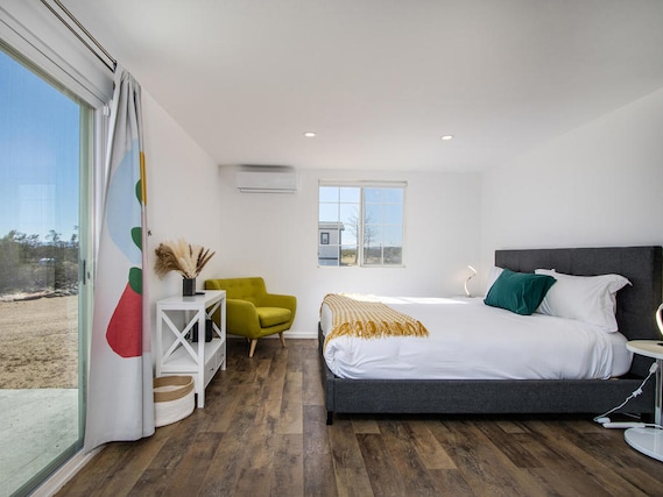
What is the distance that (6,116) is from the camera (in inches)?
60.0

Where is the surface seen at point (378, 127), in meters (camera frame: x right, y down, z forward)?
(0.43, -1.12, 3.34)

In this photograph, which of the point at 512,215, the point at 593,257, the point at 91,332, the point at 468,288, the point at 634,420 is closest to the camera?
the point at 91,332

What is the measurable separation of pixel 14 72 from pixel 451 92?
8.27 ft

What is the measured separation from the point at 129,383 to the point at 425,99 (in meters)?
2.76

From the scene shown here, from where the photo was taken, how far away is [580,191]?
3.26 metres

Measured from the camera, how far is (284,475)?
6.09ft

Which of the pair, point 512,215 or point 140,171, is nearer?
point 140,171

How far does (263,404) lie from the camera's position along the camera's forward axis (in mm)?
2725

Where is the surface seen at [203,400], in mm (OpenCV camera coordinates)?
(-950, 1130, 2664)

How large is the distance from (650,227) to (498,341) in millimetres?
1398

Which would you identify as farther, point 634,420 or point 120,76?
point 634,420

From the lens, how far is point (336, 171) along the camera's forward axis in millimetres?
5048

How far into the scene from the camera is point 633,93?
8.62 ft

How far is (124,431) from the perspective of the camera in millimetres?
2074

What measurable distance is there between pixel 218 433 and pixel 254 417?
0.30 meters

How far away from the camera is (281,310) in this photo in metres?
4.31

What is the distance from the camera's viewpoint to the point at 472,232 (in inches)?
205

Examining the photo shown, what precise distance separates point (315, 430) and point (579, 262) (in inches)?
103

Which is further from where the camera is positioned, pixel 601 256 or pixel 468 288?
pixel 468 288

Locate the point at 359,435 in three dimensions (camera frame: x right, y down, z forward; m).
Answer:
(0.18, 1.19, 2.29)

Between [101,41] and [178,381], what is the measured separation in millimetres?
2259

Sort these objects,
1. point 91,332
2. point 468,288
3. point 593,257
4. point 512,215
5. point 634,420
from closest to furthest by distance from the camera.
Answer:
point 91,332
point 634,420
point 593,257
point 512,215
point 468,288
